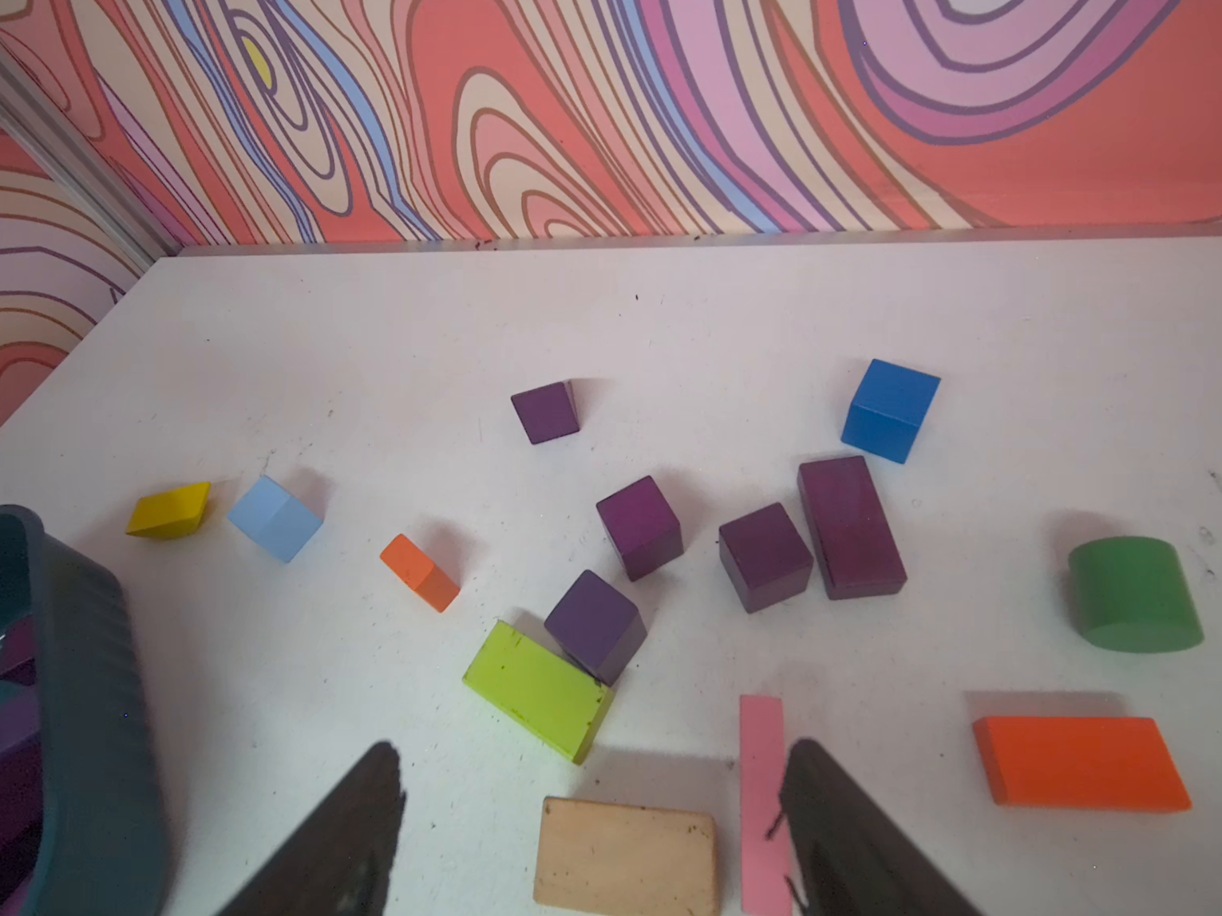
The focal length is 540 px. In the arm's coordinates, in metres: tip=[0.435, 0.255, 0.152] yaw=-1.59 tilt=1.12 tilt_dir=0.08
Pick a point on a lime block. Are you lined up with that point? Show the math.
Lime block: at (538, 688)
Spot straight below the gripper: (659, 834)
Offset right in the picture: about -0.051 m
Offset up in the picture: about 0.051 m
Picture right, in the arm's axes = (cos(yaw), sin(yaw)) = (cos(-1.59), sin(-1.59)) = (-0.019, -1.000)
Picture up, in the arm's axes = (-sin(yaw), cos(yaw)) = (1.000, -0.019)
Move = offset right * picture right + offset up * picture up = -0.051 * (-0.019, -1.000) + 0.051 * (1.000, -0.019) = (0.052, 0.050) m
Target = tip + move = (0.435, 0.255) + (0.052, 0.050) = (0.487, 0.305) m
Distance to move = sqrt(0.052^2 + 0.050^2) = 0.072 m
Lined up (within 0.02 m)? 0.072 >= 0.02, so no
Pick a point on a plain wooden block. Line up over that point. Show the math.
Plain wooden block: at (630, 864)
Spot straight below the gripper: (659, 834)
Offset right in the picture: about -0.011 m
Offset up in the picture: about -0.007 m
Picture right, in the arm's axes = (cos(yaw), sin(yaw)) = (cos(-1.59), sin(-1.59)) = (-0.019, -1.000)
Picture up, in the arm's axes = (-sin(yaw), cos(yaw)) = (1.000, -0.019)
Move = offset right * picture right + offset up * picture up = -0.011 * (-0.019, -1.000) + (-0.007) * (1.000, -0.019) = (-0.007, 0.011) m
Target = tip + move = (0.435, 0.255) + (-0.007, 0.011) = (0.428, 0.266) m
Distance to move = sqrt((-0.007)^2 + 0.011^2) = 0.013 m
Lined up before moving (within 0.02 m)? 0.013 < 0.02, so yes
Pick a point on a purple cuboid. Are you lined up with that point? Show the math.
Purple cuboid: at (849, 529)
Spot straight below the gripper: (659, 834)
Offset right in the picture: about 0.090 m
Offset up in the picture: about 0.107 m
Picture right, in the arm's axes = (cos(yaw), sin(yaw)) = (cos(-1.59), sin(-1.59)) = (-0.019, -1.000)
Picture up, in the arm's axes = (-sin(yaw), cos(yaw)) = (1.000, -0.019)
Move = offset right * picture right + offset up * picture up = 0.090 * (-0.019, -1.000) + 0.107 * (1.000, -0.019) = (0.105, -0.092) m
Target = tip + move = (0.435, 0.255) + (0.105, -0.092) = (0.540, 0.163) m
Distance to move = sqrt(0.105^2 + (-0.092)^2) = 0.140 m
Lined up (within 0.02 m)? 0.140 >= 0.02, so no
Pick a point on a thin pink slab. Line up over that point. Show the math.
Thin pink slab: at (761, 800)
Spot straight below the gripper: (659, 834)
Offset right in the picture: about 0.035 m
Offset up in the picture: about 0.009 m
Picture right, in the arm's axes = (cos(yaw), sin(yaw)) = (cos(-1.59), sin(-1.59)) = (-0.019, -1.000)
Picture up, in the arm's axes = (-sin(yaw), cos(yaw)) = (1.000, -0.019)
Move = offset right * picture right + offset up * picture up = 0.035 * (-0.019, -1.000) + 0.009 * (1.000, -0.019) = (0.008, -0.035) m
Target = tip + move = (0.435, 0.255) + (0.008, -0.035) = (0.443, 0.220) m
Distance to move = sqrt(0.008^2 + (-0.035)^2) = 0.036 m
Lined up before moving (within 0.02 m)? 0.036 >= 0.02, so no
